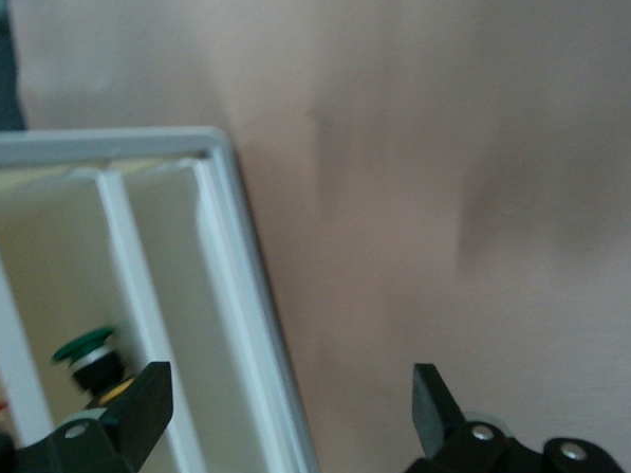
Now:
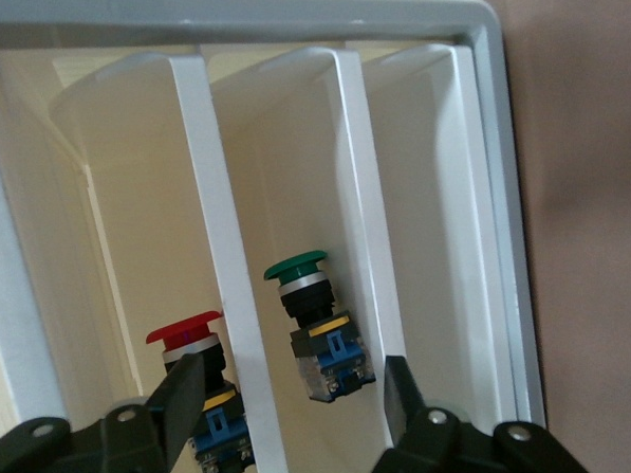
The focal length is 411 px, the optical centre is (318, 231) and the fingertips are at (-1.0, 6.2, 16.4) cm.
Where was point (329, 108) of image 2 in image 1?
[100, 212]
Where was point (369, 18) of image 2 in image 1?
[123, 147]
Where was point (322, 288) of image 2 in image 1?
[110, 360]
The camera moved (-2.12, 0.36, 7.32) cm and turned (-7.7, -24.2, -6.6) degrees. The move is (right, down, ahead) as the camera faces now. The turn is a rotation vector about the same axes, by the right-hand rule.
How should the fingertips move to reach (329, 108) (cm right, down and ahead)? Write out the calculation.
Same point in image 1: (100, 212)
Lens distortion: small
With the camera's turn undone = (100, 212) rotated by (7.7, 24.2, 6.6) degrees = (295, 148)
Parallax in y = 148 − 108 = 40 px
Pixels from centre = 148 − 231 = -83 px
Depth = (focal length × move down − pixels from centre × move ahead) ÷ parallax = (411 × 0.36 − (-83) × 7.32) ÷ 40 = (147.96 − (-607.56)) ÷ 40 = 755.52 ÷ 40 = 18.9 cm
Right of the camera = (x − centre x) × depth ÷ focal length = (329 − 318) × 18.9 ÷ 411 = 0.5 cm
Down from the camera = (y − centre y) × depth ÷ focal length = (108 − 231) × 18.9 ÷ 411 = -5.7 cm
From the fingertips = (right, down, depth) − fingertips = (0.5, -5.7, 18.9) − (-1.0, 6.2, 16.4) = (1.5, -11.9, 2.5) cm
Is that point where the fingertips would close? no
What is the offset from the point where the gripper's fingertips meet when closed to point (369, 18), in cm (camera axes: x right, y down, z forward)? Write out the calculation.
Same point in image 1: (123, 147)
Lens distortion: small
With the camera's turn undone = (123, 147) rotated by (7.7, 24.2, 6.6) degrees = (319, 87)
Parallax in y = 87 − 18 = 69 px
Pixels from centre = 87 − 231 = -144 px
Depth = (focal length × move down − pixels from centre × move ahead) ÷ parallax = (411 × 0.36 − (-144) × 7.32) ÷ 69 = (147.96 − (-1054.08)) ÷ 69 = 1202.04 ÷ 69 = 17.4 cm
Right of the camera = (x − centre x) × depth ÷ focal length = (369 − 318) × 17.4 ÷ 411 = 2.2 cm
Down from the camera = (y − centre y) × depth ÷ focal length = (18 − 231) × 17.4 ÷ 411 = -9.0 cm
From the fingertips = (right, down, depth) − fingertips = (2.2, -9.0, 17.4) − (-1.0, 6.2, 16.4) = (3.2, -15.2, 1.0) cm
Is that point where the fingertips would close? no
